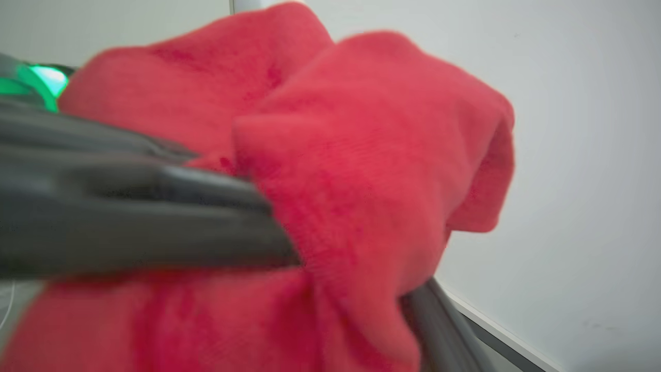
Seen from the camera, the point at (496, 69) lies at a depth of 15.9 inches.
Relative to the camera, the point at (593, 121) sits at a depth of 13.2 inches.
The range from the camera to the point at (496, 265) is 20.4 inches.
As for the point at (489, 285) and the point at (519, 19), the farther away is the point at (489, 285).
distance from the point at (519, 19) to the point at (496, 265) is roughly 17.4 inches
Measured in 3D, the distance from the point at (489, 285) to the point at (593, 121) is 14.3 inches.
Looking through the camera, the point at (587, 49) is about 12.3 inches away.
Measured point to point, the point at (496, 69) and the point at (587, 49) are 4.6 inches apart.
